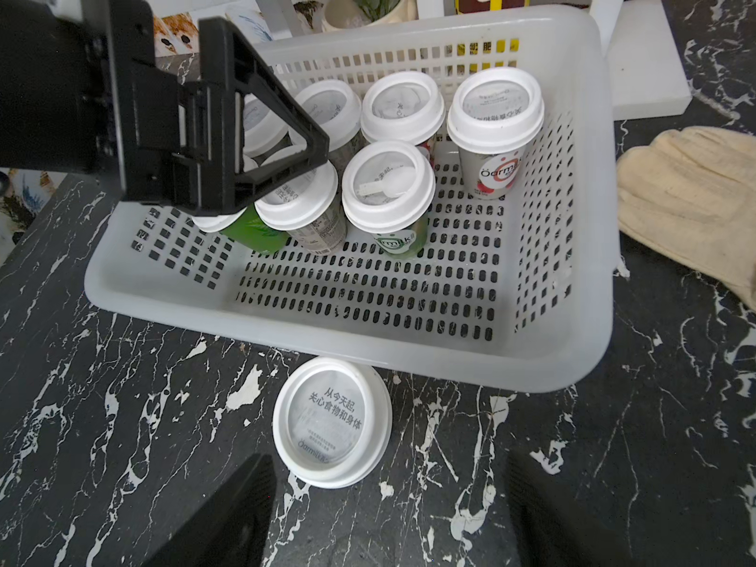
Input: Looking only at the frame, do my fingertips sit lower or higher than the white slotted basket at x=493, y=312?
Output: lower
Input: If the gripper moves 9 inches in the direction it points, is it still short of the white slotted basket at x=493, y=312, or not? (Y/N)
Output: N
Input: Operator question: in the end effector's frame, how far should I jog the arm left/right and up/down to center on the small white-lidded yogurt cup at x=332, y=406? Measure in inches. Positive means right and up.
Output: [-1.4, -2.4]
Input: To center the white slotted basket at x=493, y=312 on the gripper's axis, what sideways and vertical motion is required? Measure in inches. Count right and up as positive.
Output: [3.3, -1.8]
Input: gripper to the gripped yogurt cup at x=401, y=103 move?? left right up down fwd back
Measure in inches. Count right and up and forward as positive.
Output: [0.3, 3.8, 9.6]
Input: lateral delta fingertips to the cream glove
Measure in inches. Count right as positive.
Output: 10.4
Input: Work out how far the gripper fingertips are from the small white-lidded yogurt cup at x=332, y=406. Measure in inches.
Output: 4.3
